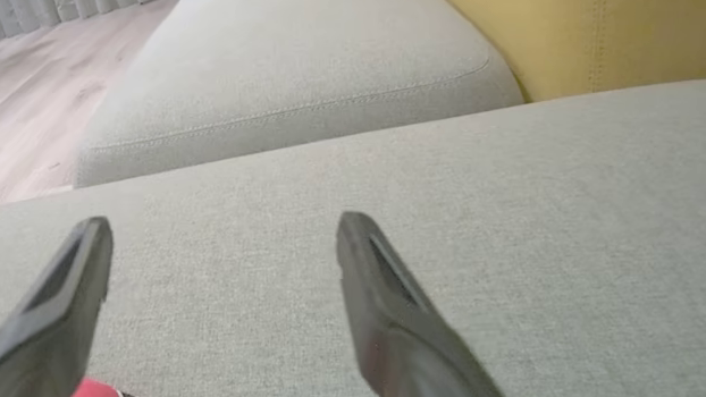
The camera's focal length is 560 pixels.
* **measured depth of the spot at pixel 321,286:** 11.8 inches.
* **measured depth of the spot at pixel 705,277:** 11.4 inches.
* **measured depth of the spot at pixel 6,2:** 137.0 inches.
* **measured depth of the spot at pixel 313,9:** 35.3 inches.
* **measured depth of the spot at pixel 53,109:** 75.7 inches.
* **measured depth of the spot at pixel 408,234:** 13.1 inches.
